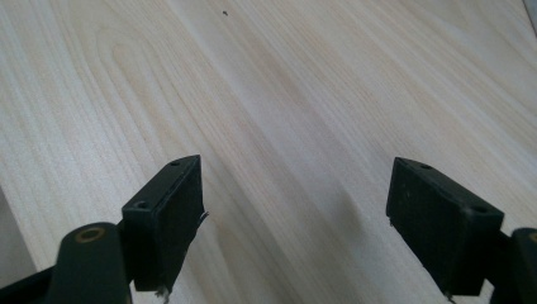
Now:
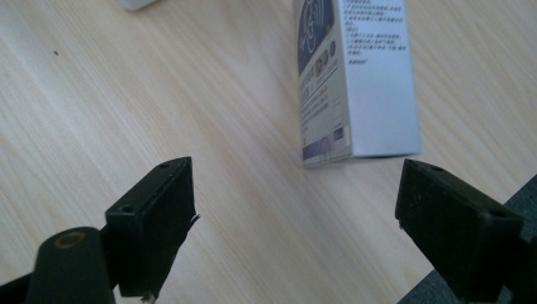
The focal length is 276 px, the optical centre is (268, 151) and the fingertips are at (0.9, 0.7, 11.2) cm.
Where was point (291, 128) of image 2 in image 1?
out of view
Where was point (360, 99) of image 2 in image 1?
out of view
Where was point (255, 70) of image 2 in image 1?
[477, 35]
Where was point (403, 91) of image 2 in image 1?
out of view
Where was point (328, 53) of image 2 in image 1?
out of view
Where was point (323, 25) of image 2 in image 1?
out of view
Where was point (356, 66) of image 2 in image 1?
out of view
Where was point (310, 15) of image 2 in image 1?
out of view
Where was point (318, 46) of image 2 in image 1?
out of view
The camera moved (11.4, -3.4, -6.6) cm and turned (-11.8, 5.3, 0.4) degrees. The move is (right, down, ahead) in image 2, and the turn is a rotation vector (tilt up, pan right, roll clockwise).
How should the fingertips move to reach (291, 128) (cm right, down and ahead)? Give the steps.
Match in image 1: out of view, so can't triangulate
Depth ≈ 21.3 cm
Right of the camera = (x - centre x) · depth / focal length = (291 - 268) · 21.3 / 276 = 1.8 cm
Down from the camera = (y - centre y) · depth / focal length = (128 - 151) · 21.3 / 276 = -1.8 cm
From the fingertips = (right, down, depth) - fingertips = (1.8, -1.8, 21.3) - (0.9, 0.7, 11.2) = (0.9, -2.5, 10.1) cm
Between the fingers? no
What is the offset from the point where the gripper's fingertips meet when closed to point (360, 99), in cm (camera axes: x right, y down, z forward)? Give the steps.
Match in image 1: out of view, so can't triangulate
Depth ≈ 12.6 cm
Right of the camera = (x - centre x) · depth / focal length = (360 - 268) · 12.6 / 276 = 4.2 cm
Down from the camera = (y - centre y) · depth / focal length = (99 - 151) · 12.6 / 276 = -2.4 cm
From the fingertips = (right, down, depth) - fingertips = (4.2, -2.4, 12.6) - (0.9, 0.7, 11.2) = (3.3, -3.1, 1.4) cm
Between the fingers? no
